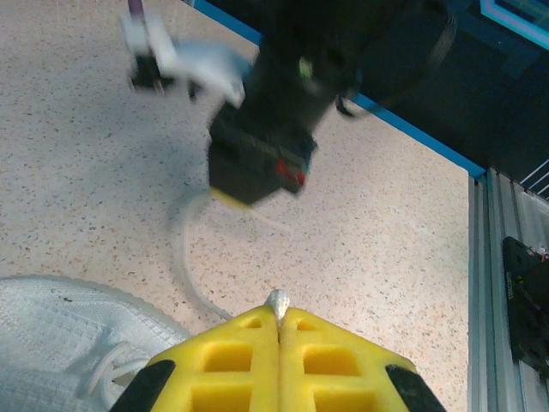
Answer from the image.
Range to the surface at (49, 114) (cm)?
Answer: 33.2 centimeters
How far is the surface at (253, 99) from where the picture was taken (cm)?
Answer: 19.6 centimeters
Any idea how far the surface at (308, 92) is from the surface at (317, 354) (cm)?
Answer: 14.5 centimeters
